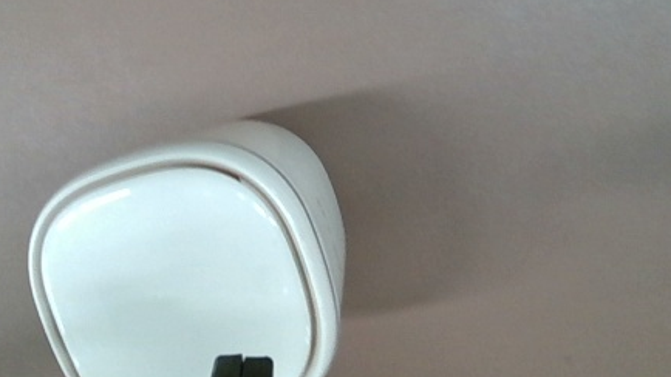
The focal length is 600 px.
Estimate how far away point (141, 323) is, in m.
0.247
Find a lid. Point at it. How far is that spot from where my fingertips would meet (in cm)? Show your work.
Where the fingertips would meet: pixel (249, 374), depth ~ 15.5 cm
Lid: pixel (175, 260), depth ~ 23.8 cm
Forward = object depth - fingertip depth = 23.8 - 15.5 = 8.3 cm
Right of the fingertips ~ -3.5 cm
Down from the fingertips ~ -1.7 cm
Straight-line distance = sqrt(forward**2 + right**2 + down**2) = sqrt(8.3**2 + (-3.5)**2 + (-1.7)**2) = 9.2 cm
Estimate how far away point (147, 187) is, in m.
0.235
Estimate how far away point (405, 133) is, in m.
0.349
